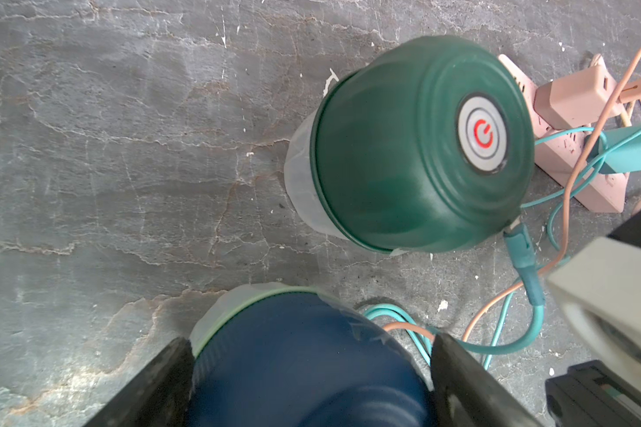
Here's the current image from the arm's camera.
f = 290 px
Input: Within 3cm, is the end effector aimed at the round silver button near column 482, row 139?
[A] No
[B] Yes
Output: A
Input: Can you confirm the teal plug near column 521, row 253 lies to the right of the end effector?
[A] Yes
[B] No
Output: A
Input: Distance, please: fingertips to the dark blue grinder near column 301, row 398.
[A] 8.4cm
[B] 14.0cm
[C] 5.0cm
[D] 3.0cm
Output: D
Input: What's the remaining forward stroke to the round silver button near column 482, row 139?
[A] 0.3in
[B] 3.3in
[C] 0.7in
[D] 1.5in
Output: D
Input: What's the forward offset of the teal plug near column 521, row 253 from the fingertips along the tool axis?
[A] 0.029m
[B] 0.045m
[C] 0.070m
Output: A
